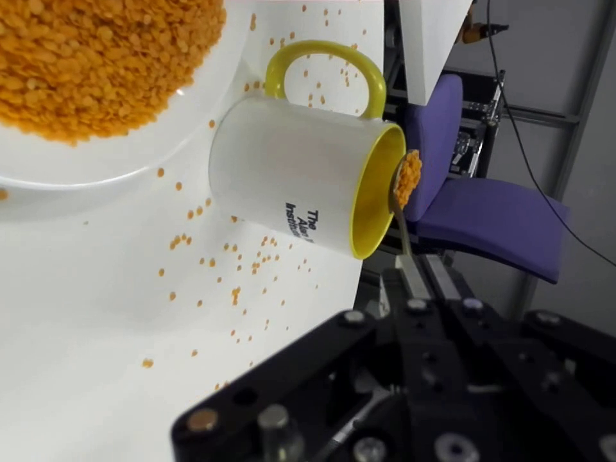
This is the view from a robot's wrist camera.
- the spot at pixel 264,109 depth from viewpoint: 25.8 centimeters.
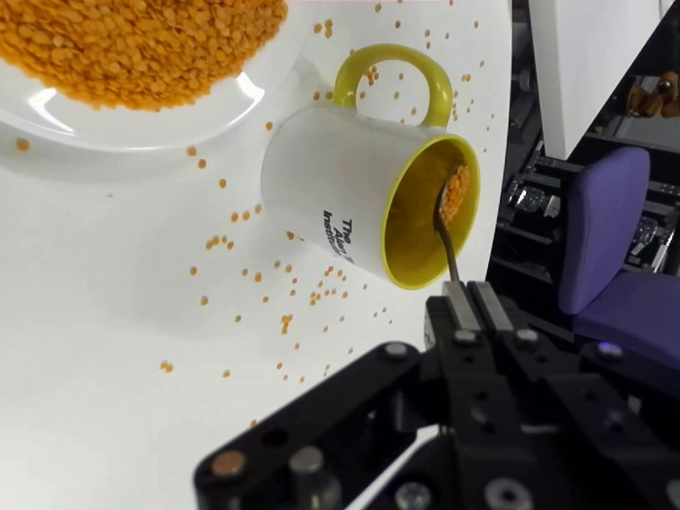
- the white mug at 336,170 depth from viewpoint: 23.8 centimeters.
